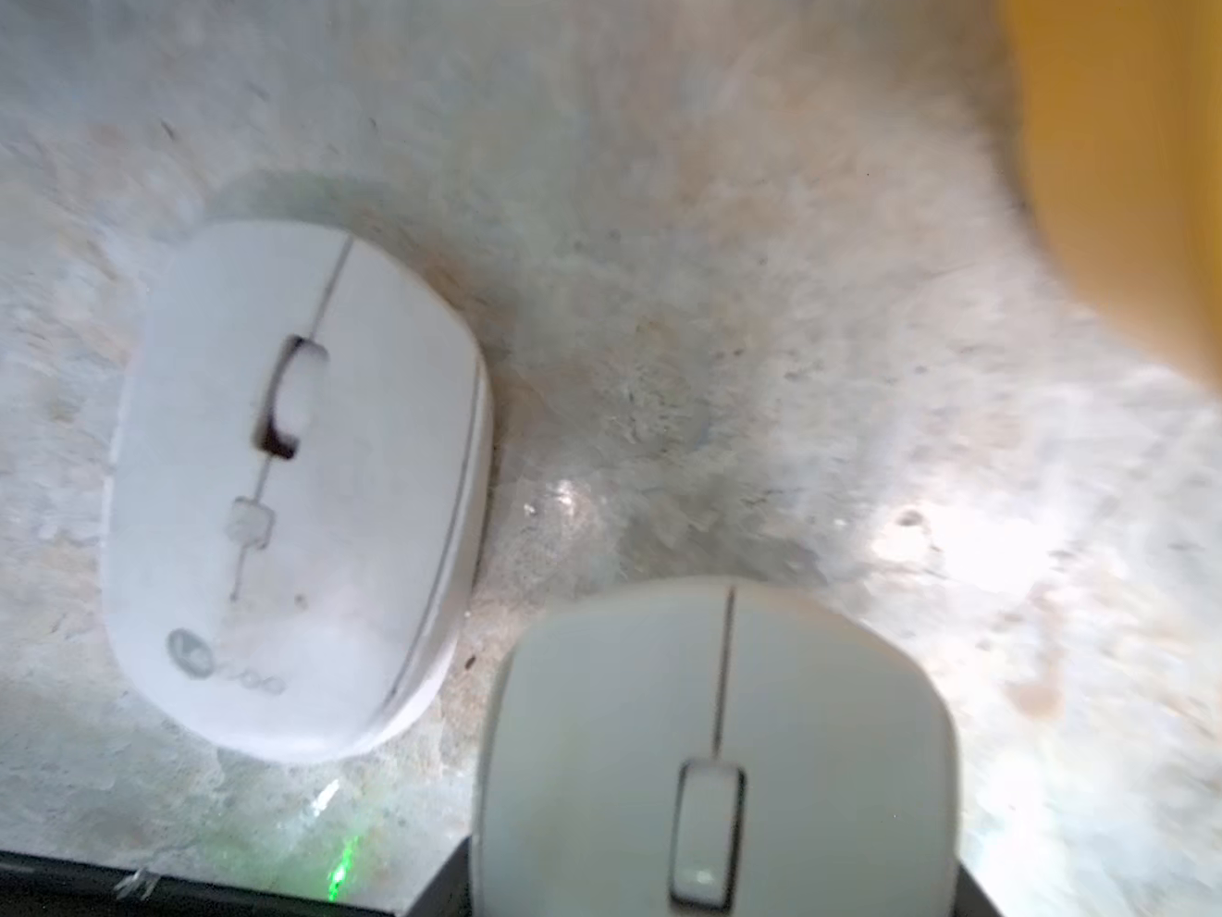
Left or right: which direction should I push the glossy white mouse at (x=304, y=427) to widen its gap from the photo's centre line?
[a] left
[b] right
Answer: [a] left
If the goal is to get the glossy white mouse nearer the photo's vertical midline, should I tap its left or right side?
[a] left
[b] right
Answer: [a] left
